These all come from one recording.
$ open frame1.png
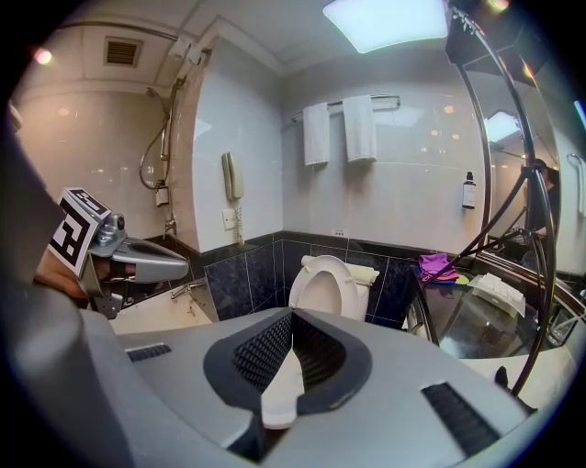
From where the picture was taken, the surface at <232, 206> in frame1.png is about 63.6 cm away.
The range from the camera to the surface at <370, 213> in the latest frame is 65.8 cm.
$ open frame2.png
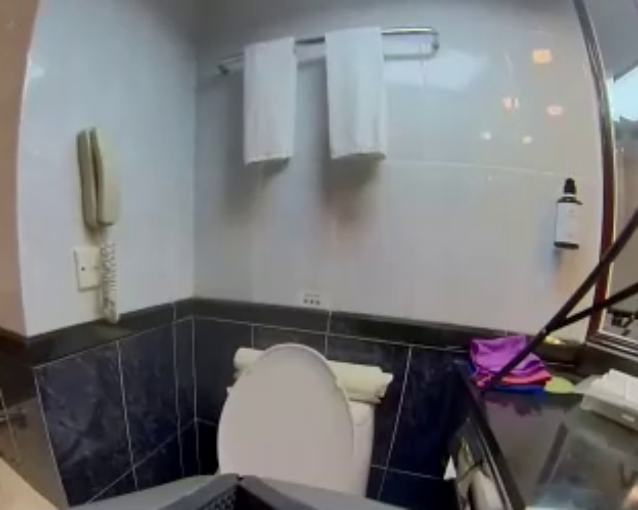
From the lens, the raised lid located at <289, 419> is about 66.8 cm away.
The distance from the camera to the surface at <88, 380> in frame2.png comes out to 53.7 cm.
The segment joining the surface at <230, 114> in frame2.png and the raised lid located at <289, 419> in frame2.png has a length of 90.2 cm.
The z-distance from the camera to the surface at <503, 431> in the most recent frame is 45.5 cm.
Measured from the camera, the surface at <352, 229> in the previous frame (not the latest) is 72.7 cm away.
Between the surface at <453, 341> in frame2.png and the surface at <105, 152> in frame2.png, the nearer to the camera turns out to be the surface at <105, 152> in frame2.png.
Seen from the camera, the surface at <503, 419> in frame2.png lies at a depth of 49.5 cm.
